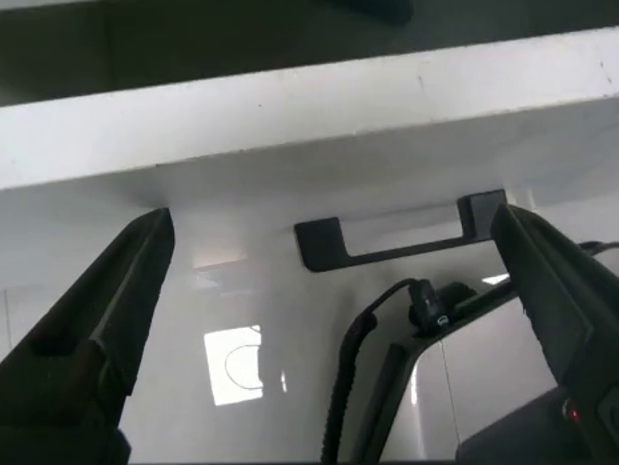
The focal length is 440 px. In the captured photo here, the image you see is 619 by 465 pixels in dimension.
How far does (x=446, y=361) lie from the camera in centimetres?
39.4

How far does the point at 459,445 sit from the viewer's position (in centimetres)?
38.8

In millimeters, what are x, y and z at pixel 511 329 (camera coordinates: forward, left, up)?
(401, -188, -91)

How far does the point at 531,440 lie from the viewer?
0.391 m

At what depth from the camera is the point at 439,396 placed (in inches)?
15.37

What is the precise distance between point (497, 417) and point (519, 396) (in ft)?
0.096

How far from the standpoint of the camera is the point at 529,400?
1.307 ft

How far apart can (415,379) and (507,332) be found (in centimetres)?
9.7

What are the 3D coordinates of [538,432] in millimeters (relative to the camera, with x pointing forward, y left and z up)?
(393, -210, -184)

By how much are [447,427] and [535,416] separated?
0.084 meters

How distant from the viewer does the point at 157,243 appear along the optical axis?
4.68 inches

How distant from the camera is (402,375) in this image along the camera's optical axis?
1.287 ft

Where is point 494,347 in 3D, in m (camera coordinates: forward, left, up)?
(0.399, -0.171, -0.106)

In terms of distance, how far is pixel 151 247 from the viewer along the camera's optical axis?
0.374ft

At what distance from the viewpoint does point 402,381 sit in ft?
1.281
